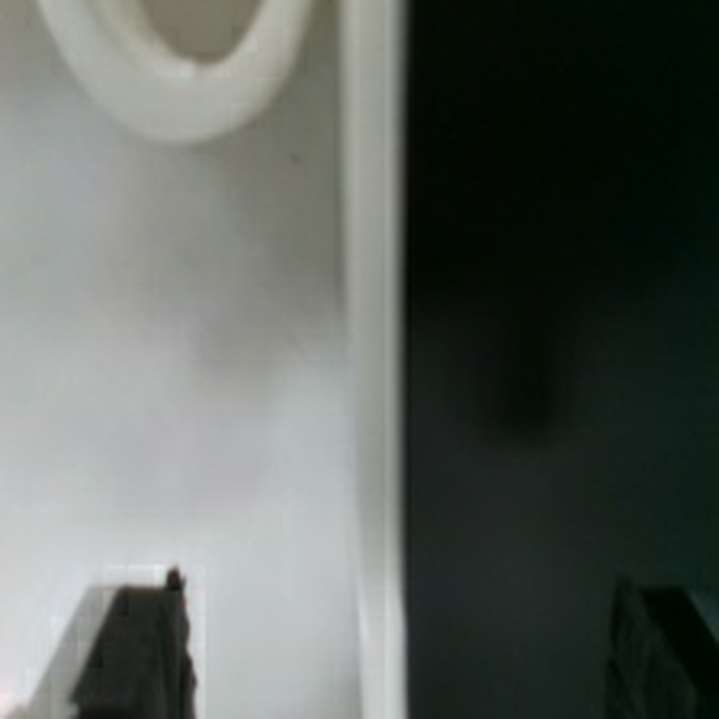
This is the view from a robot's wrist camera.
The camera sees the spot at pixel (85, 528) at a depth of 10.9 cm.
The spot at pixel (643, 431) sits 11.7 cm from the camera.
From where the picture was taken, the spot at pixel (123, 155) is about 9.8 cm away.
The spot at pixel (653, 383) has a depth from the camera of 11.5 cm.
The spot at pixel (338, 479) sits 11.3 cm from the camera.
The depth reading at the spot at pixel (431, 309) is 10.6 cm.
